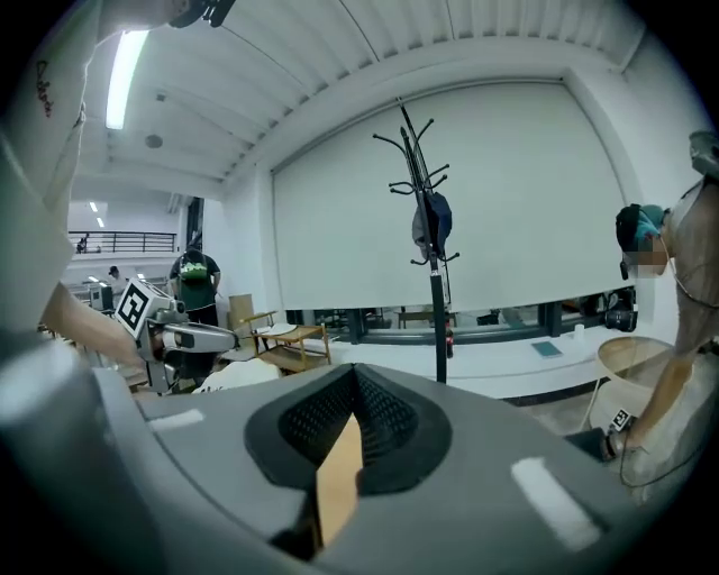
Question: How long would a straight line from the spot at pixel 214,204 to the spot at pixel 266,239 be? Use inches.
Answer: 80.0 in

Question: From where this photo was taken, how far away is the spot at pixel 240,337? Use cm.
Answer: 160.4 cm

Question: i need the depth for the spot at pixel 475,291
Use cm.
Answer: 99.2 cm

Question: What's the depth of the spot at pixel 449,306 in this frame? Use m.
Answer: 1.076 m

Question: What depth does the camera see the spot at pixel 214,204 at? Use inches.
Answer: 98.6 in

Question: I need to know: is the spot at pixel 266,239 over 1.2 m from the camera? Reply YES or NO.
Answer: YES

